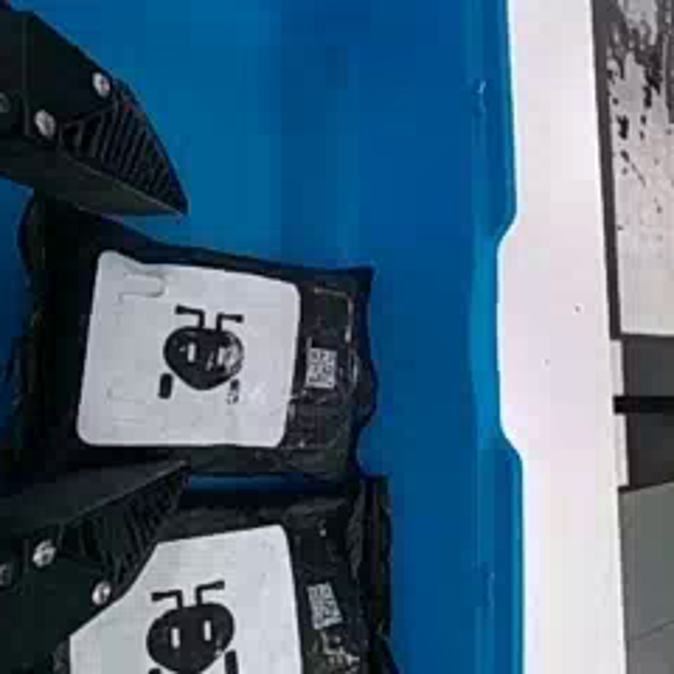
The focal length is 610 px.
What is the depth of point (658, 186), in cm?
193.3
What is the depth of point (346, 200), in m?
0.264
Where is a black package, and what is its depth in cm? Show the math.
Location: (195, 358)
Edge pixels: (23, 351), (366, 416)
Size in pixels = sqrt((366 - 23)**2 + (416 - 351)**2) = 349 px
Actual size ~ 12.1 cm
Depth = focal length * actual size / size in pixels = 610 * 12.1 / 349 = 21.1 cm
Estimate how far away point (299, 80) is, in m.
0.263
